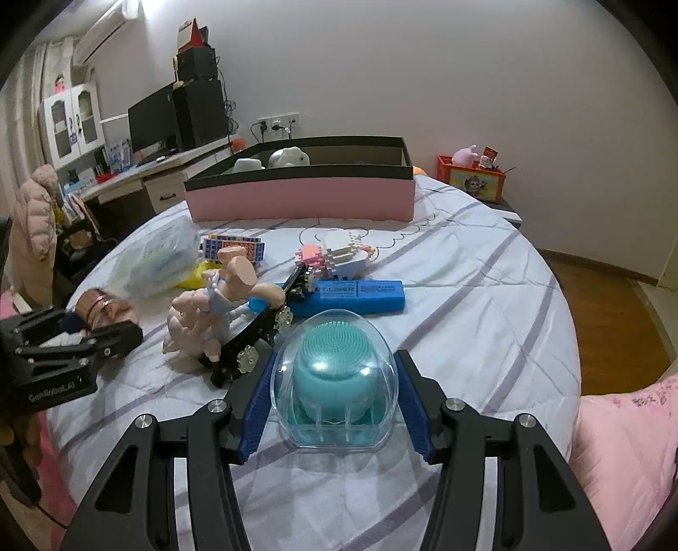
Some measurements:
Query: Which one is deeper in the image, point [309, 168] or point [531, 389]?
Result: point [309, 168]
Query: Tell me which of point [482, 382] and point [365, 216] sits nearer to the lens.
Result: point [482, 382]
Query: Of point [158, 118] and point [384, 233], is the latter farther from the camera? Reply YES or NO.
Result: NO
Query: How much distance separates the camera from point [397, 417] in centimeters?
Result: 10.8 cm
